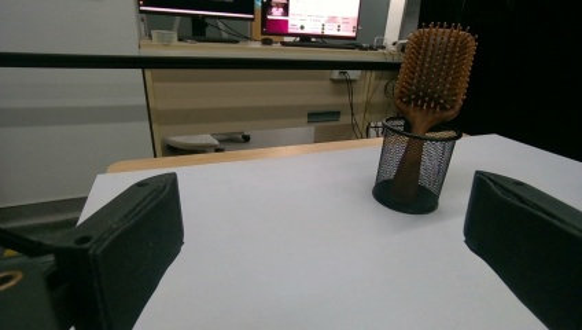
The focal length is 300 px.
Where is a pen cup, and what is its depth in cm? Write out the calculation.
Pixel: (415, 156)
Edges: (380, 160), (446, 173)
Size in the image = sqrt((446 - 380)^2 + (173 - 160)^2) = 67 px
True size: about 7.5 cm
Depth = focal length * true size / size in the image = 300 * 7.5 / 67 = 33.6 cm
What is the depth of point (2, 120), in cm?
112.7
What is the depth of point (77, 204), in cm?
133.9
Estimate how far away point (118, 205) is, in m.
0.071
